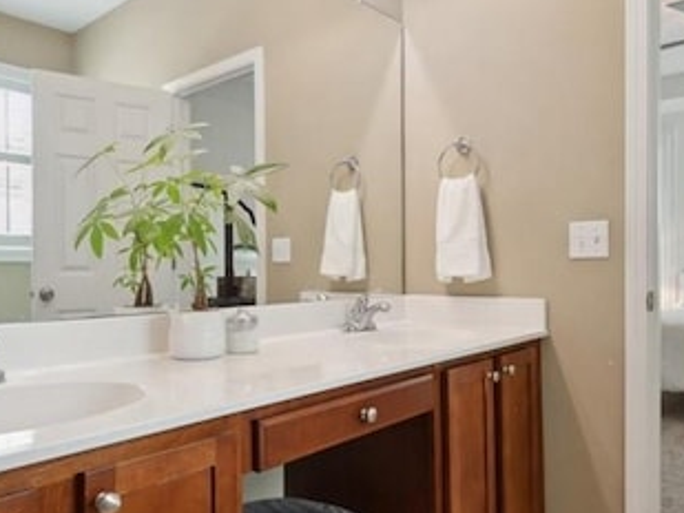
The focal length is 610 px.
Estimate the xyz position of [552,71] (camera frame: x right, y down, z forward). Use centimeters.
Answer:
(65, -57, 194)

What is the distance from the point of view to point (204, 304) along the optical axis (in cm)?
157

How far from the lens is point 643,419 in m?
1.72

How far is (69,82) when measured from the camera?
1402 millimetres

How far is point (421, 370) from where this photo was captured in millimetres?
1431

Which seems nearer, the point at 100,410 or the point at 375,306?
the point at 100,410

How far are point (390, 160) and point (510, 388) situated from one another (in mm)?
942

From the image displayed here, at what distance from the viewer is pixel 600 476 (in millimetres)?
1800

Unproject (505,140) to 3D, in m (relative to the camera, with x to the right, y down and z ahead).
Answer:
(0.53, -0.38, 2.05)

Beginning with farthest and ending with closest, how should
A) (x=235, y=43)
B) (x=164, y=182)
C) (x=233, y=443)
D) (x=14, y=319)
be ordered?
(x=235, y=43), (x=164, y=182), (x=14, y=319), (x=233, y=443)

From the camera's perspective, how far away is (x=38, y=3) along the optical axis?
137 centimetres

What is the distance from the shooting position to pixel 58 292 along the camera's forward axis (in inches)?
53.2

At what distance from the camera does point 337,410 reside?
1205mm

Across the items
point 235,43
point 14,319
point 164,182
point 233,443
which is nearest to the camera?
point 233,443

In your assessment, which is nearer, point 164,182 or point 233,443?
point 233,443

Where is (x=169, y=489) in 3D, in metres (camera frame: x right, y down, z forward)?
(-0.26, 0.35, 0.89)

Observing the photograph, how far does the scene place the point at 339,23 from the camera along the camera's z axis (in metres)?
2.13

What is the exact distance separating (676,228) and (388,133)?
4.46 m

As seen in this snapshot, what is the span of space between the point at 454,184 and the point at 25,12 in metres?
1.34

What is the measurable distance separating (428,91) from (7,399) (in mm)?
1694

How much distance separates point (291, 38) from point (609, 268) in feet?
3.96

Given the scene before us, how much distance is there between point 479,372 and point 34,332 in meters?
1.08

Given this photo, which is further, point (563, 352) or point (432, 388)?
point (563, 352)
